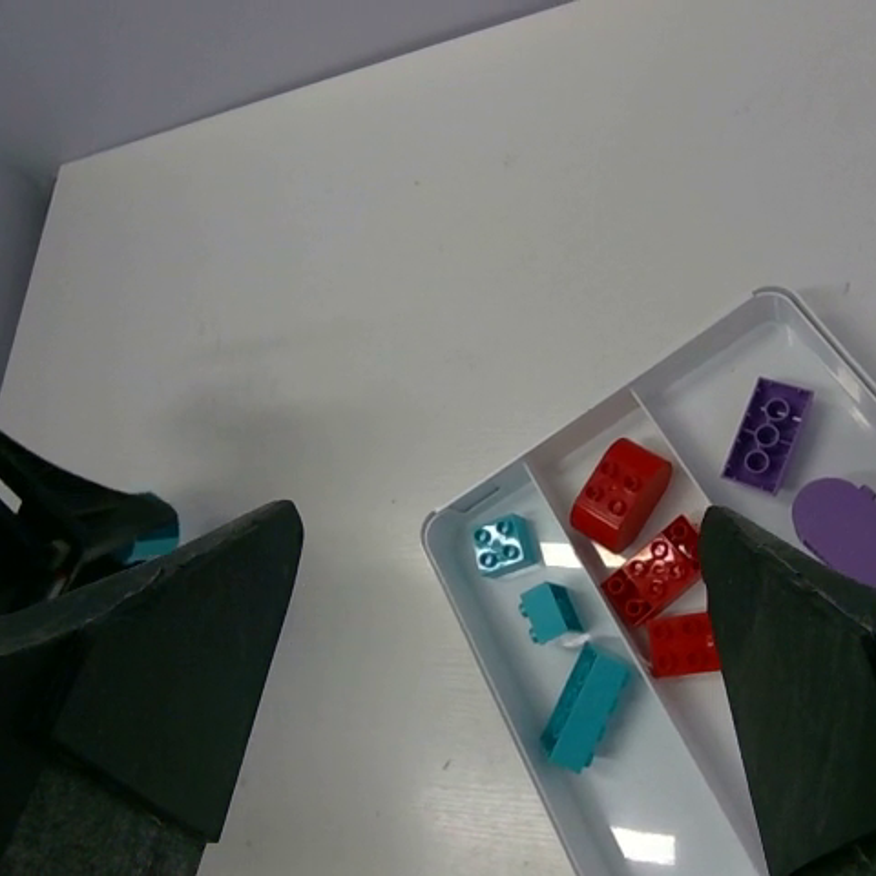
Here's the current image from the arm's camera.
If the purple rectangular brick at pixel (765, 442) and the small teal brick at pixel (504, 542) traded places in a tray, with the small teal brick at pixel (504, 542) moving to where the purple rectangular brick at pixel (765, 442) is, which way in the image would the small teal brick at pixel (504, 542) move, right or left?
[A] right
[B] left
A
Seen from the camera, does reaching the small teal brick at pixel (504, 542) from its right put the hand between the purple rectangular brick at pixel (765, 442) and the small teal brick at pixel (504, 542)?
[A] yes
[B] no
A
